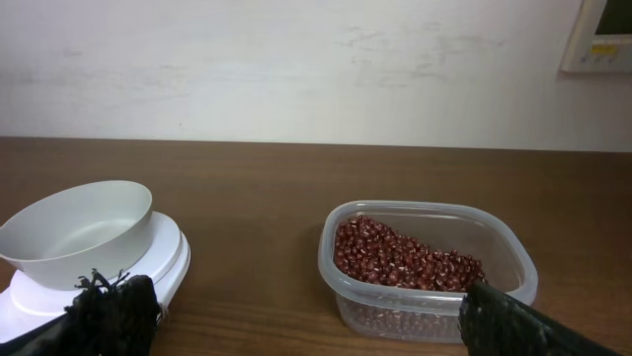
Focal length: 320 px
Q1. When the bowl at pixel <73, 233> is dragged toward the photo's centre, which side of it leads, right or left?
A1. right

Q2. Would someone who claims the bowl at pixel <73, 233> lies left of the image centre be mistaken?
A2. no

